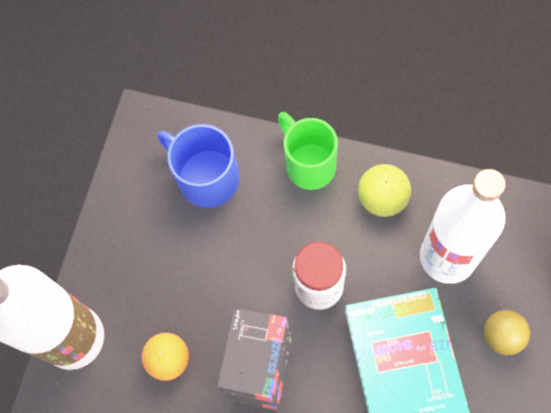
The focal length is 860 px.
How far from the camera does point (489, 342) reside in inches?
43.62

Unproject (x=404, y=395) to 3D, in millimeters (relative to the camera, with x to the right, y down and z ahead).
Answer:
(162, 238, 1092)

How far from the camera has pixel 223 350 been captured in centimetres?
115.4

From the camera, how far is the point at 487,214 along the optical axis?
0.95 m

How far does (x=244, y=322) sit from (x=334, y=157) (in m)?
0.29

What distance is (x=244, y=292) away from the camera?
117.6cm

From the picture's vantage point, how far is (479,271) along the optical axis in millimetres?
1170

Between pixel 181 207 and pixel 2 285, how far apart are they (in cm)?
38.4

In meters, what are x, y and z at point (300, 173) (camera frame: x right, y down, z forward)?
(0.033, -0.045, 1.163)

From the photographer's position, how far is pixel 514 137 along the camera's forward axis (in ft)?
6.67

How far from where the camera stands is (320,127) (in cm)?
116.6

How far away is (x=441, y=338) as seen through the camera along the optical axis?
1.11 meters

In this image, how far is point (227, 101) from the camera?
2.10 meters

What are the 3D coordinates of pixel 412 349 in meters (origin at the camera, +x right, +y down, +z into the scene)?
(0.175, 0.183, 1.109)
